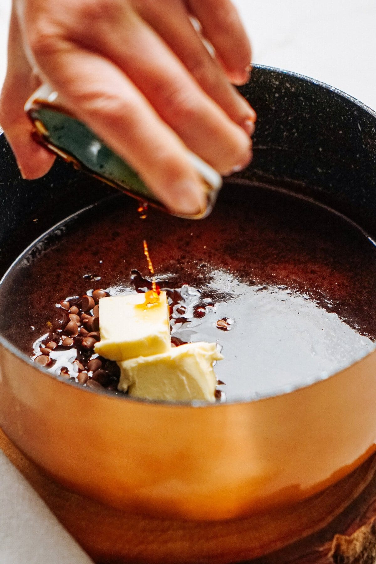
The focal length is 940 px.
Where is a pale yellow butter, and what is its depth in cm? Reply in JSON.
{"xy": [173, 374], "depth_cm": 36.9}
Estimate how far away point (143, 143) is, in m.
0.271
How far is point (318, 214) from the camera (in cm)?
49.7
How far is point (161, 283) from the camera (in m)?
0.447
